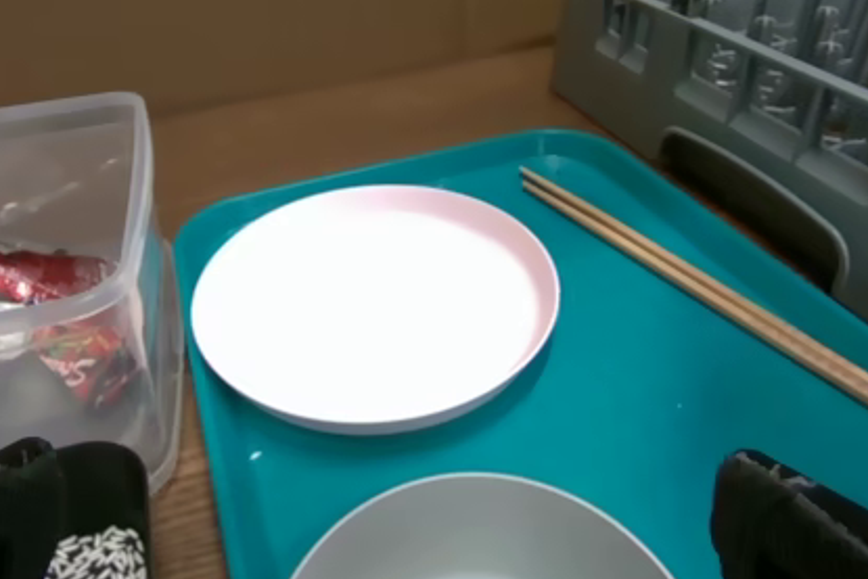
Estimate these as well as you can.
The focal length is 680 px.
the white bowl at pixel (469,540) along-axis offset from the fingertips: 9 cm
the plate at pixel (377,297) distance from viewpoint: 37 cm
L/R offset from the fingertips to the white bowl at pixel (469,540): 3 cm to the right
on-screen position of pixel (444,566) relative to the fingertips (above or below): below
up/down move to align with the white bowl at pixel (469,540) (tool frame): 12 cm down
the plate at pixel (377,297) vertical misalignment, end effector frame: 12 cm down
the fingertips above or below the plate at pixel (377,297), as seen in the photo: below
